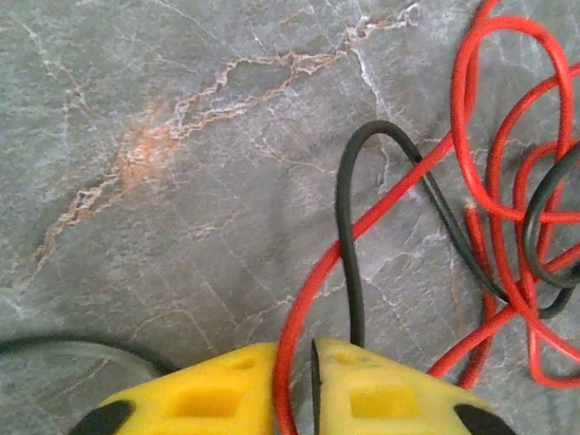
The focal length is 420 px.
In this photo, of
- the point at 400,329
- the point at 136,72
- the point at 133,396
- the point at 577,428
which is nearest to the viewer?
the point at 133,396

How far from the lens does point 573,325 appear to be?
145 millimetres

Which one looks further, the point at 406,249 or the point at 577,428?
the point at 577,428

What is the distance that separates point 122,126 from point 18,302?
0.132 ft

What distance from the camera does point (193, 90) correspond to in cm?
9.3

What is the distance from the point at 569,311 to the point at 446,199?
0.222 feet

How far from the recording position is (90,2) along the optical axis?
0.278ft

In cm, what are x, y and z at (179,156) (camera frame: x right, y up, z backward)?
(-2.5, 1.4, -9.2)

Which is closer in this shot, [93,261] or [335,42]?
[93,261]

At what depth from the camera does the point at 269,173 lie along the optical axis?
0.330ft

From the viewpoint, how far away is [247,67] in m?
0.098

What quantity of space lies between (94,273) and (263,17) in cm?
7.1

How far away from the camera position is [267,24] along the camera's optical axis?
3.95 inches

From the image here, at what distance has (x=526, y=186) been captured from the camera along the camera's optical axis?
0.136m

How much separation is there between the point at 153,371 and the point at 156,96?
0.196 ft

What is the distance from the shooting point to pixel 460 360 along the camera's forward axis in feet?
0.408

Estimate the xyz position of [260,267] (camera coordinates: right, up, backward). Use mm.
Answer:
(-7, -12, -100)

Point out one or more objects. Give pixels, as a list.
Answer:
- red cable (326, 267)
- black cable (347, 229)
- knot (546, 216)
